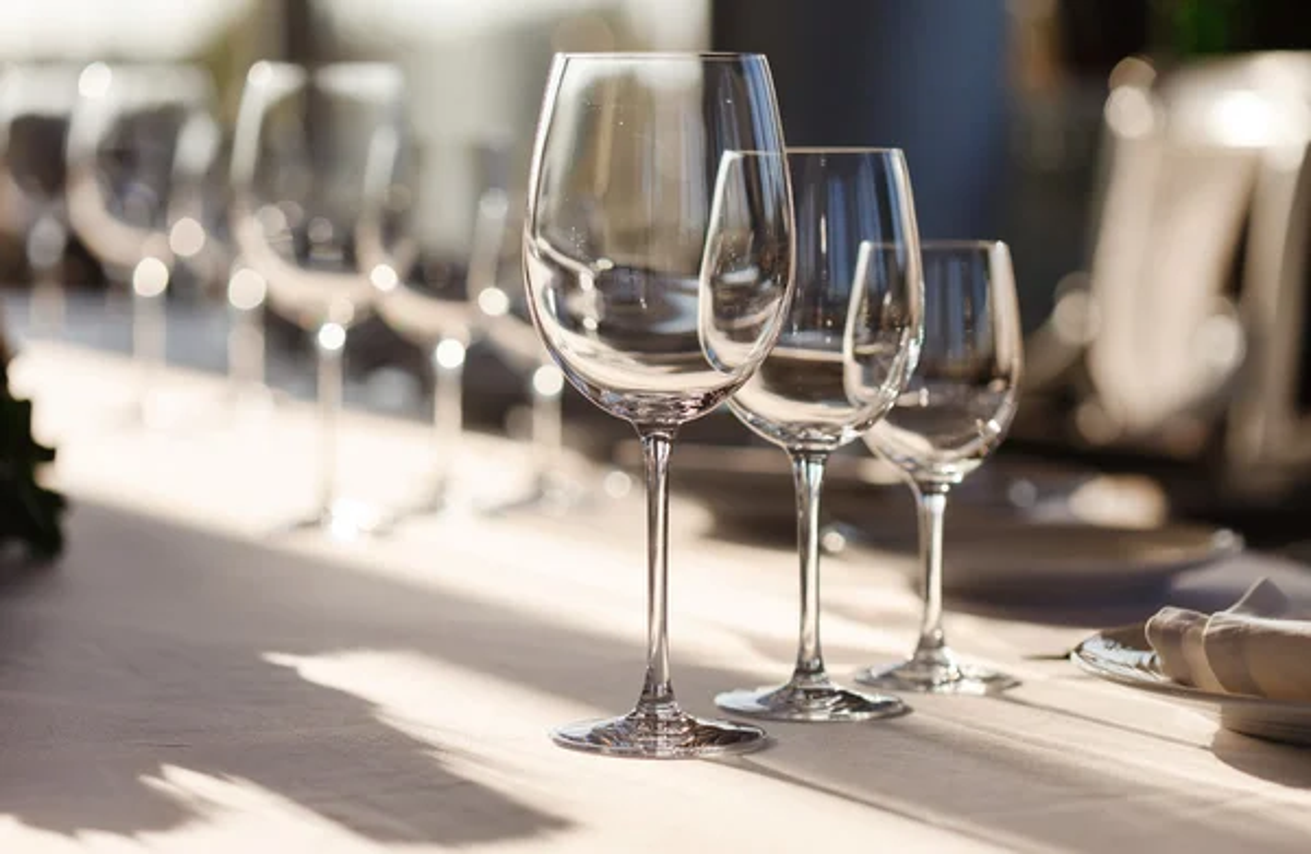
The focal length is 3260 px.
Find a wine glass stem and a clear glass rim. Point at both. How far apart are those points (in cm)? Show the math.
Wine glass stem: at (656, 568), depth ≈ 109.0 cm
Clear glass rim: at (660, 55), depth ≈ 108.5 cm
Gap in the image plane ≈ 17.1 cm
Depth gap = 109.0 - 108.5 = 0.5 cm
Straight-line distance = √(gap in the image plane² + depth gap²) = √(17.1² + 0.5²) = 17.1 cm
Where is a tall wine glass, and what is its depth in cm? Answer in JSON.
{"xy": [656, 285], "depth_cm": 107.1}
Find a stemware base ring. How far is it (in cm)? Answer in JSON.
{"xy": [660, 737], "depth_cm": 109.0}
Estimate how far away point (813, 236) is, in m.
1.173
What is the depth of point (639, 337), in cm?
107.6
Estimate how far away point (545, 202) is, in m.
1.083
